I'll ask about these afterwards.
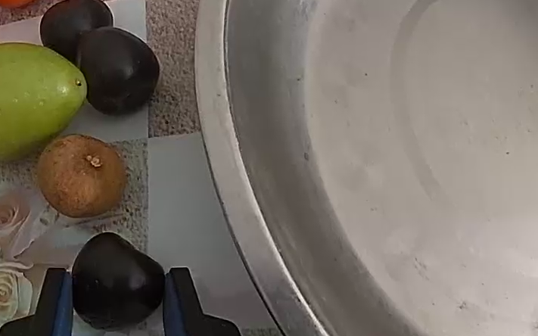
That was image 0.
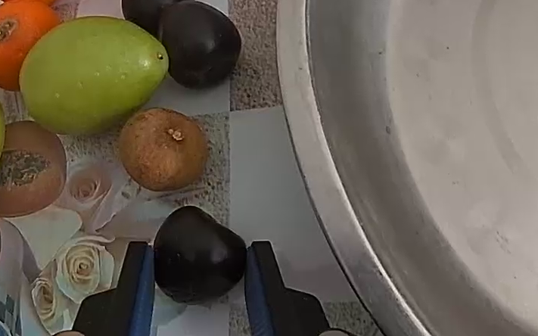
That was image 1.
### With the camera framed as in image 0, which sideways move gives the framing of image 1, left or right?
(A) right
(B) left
(B)

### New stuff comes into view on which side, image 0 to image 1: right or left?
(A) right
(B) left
(B)

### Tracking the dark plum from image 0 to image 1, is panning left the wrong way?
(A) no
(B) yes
(B)

